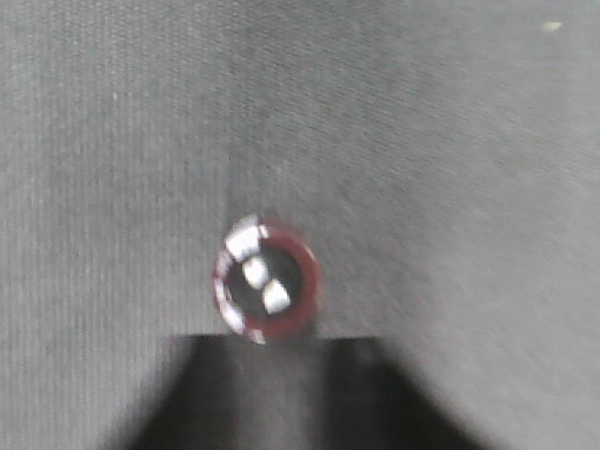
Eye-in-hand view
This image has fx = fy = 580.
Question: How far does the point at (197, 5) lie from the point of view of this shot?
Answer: Maybe 172 mm.

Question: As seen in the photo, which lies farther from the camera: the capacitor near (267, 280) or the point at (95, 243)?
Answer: The point at (95, 243), it's more distant.

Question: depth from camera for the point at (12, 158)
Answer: Around 172 mm.

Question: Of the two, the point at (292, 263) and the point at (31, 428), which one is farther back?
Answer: Probably the point at (31, 428).

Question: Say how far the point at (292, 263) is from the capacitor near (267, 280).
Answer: roughly 8 mm

